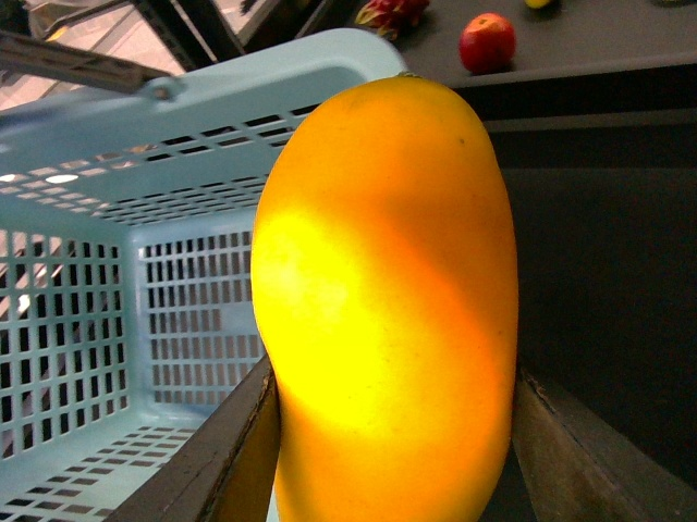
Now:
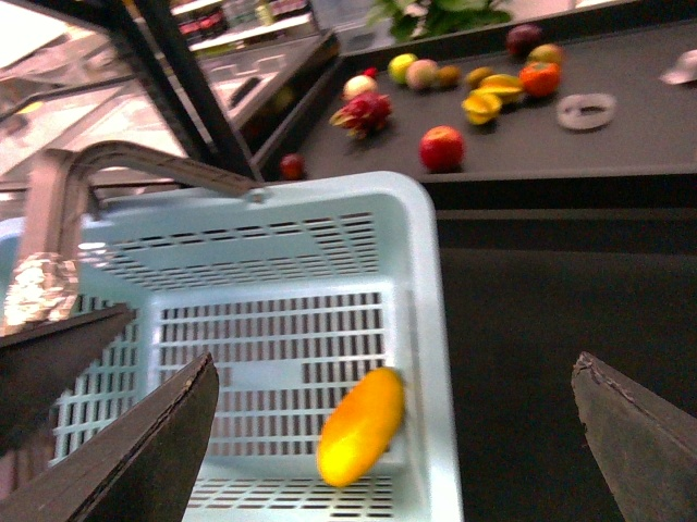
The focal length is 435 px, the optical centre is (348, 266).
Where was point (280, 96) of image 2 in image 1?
out of view
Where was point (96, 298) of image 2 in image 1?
[63, 246]
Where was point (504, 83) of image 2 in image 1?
out of view
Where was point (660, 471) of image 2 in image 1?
on the gripper
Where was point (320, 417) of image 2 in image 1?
hidden
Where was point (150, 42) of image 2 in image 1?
out of view
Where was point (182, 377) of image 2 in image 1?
on the gripper
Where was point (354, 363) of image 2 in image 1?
hidden
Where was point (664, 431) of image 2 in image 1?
on the gripper
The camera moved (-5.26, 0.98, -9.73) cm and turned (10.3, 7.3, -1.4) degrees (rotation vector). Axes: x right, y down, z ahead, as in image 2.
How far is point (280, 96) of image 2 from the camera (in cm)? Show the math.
Match in image 1: out of view, so can't triangulate
Depth by eye: about 125.1 cm
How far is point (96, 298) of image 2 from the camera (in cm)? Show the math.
Match in image 1: (63, 246)
Lens distortion: small
With the camera's turn undone = (63, 246) rotated by (-10.3, -7.3, 1.4) degrees = (-27, 318)
Disparity in x = -27 - 96 = -123 px
Pixels from centre = -27 - 348 = -375 px
Depth = (focal length * move right - pixels from centre * move ahead) / disparity = (435 * (-5.26) - (-375) * (-9.73)) / (-123) = (-2288.1 - 3648.75) / (-123) = -5936.85 / (-123) = 48.3 cm
